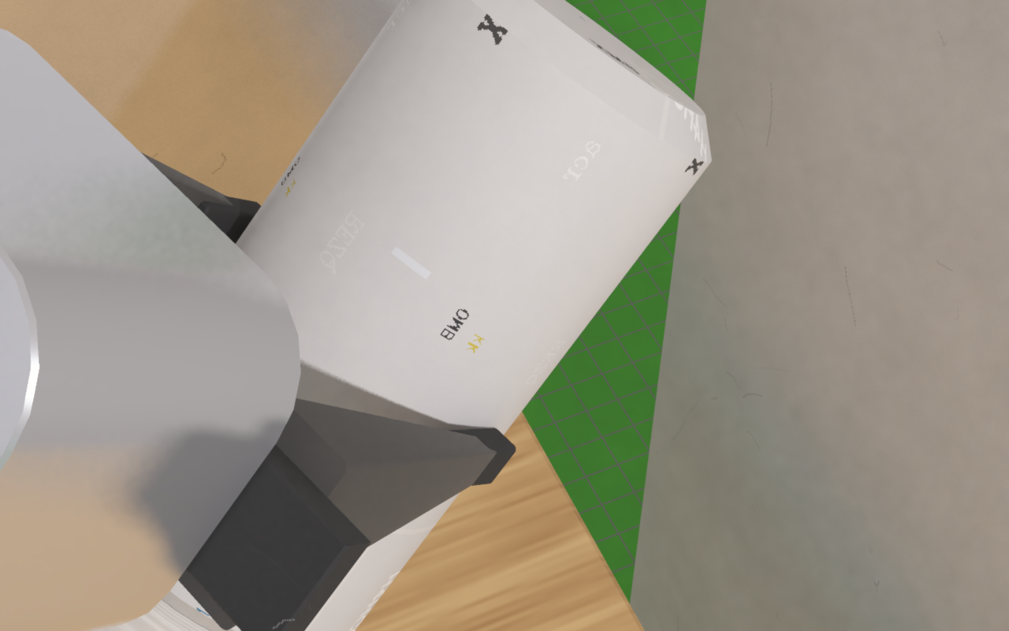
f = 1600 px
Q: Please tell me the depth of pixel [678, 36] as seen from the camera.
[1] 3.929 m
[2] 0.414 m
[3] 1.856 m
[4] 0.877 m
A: [3] 1.856 m
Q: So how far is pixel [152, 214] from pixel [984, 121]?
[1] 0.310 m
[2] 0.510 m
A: [1] 0.310 m
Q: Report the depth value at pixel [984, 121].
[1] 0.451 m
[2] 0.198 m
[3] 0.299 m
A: [1] 0.451 m
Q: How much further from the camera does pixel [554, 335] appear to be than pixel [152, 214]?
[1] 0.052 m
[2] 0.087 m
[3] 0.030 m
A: [2] 0.087 m
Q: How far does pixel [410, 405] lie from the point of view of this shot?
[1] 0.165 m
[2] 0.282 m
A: [2] 0.282 m
